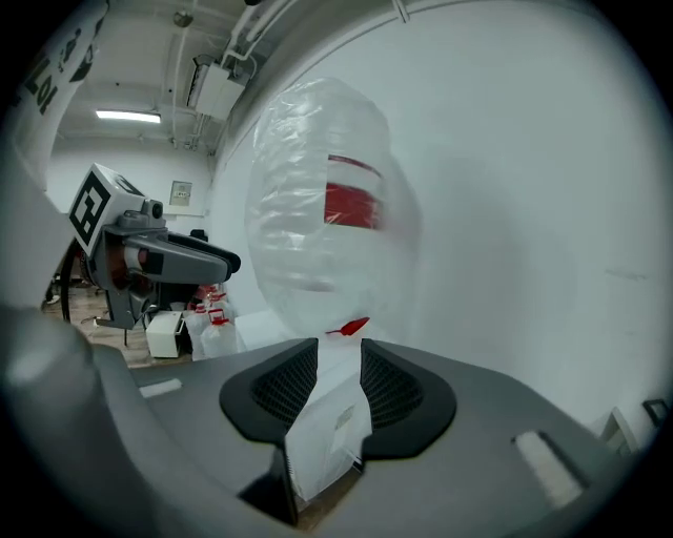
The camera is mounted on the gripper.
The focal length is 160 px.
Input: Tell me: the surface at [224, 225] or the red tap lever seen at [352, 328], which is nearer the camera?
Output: Closer: the red tap lever seen at [352, 328]
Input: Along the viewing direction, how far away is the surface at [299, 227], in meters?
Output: Estimated at 0.194m.
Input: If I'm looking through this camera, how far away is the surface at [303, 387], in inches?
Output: That's 3.6in.
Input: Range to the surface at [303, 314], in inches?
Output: 9.4in, roughly.
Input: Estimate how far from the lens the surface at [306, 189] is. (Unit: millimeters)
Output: Somewhere near 187mm.
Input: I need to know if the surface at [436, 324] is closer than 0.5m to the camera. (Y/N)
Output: Y
